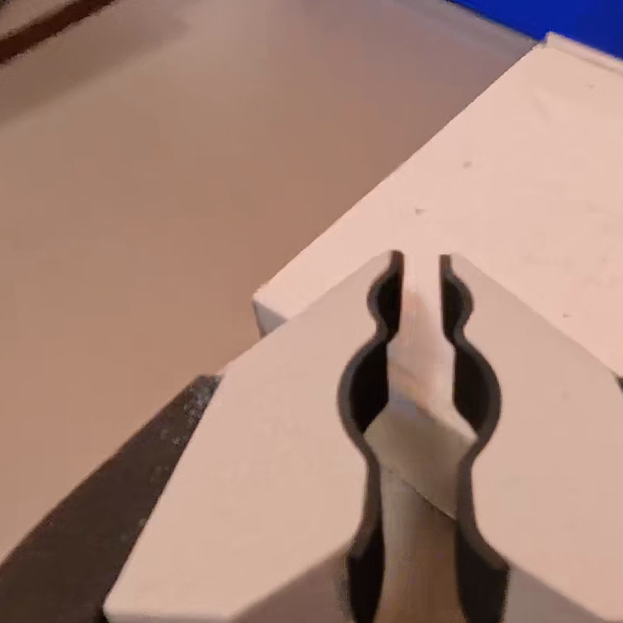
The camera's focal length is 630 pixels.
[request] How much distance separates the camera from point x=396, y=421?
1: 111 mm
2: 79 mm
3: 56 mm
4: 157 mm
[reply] 4
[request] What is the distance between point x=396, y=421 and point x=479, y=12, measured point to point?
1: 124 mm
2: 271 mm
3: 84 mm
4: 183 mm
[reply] 2
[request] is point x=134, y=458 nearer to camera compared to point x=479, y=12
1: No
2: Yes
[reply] 2
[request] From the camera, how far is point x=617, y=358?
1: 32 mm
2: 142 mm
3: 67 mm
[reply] 2
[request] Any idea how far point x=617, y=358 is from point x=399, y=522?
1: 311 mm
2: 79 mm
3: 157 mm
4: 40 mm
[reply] 2
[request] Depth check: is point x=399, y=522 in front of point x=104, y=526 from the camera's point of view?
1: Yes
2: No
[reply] 2
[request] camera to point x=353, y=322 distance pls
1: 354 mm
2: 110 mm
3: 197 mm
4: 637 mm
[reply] 2
